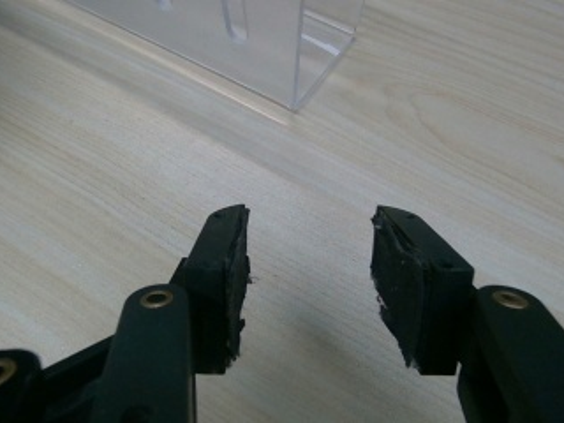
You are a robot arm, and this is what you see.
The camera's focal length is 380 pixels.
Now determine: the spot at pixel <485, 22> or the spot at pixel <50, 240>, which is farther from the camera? the spot at pixel <485, 22>
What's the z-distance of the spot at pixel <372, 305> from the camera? around 5.5 inches
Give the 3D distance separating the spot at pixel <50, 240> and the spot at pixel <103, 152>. around 1.7 inches
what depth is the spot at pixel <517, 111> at around 7.2 inches
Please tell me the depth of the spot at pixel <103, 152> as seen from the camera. around 6.5 inches
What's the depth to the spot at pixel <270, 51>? around 6.2 inches
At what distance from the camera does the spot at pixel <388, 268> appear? around 3.5 inches
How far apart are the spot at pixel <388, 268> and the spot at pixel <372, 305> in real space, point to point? around 2.1 inches
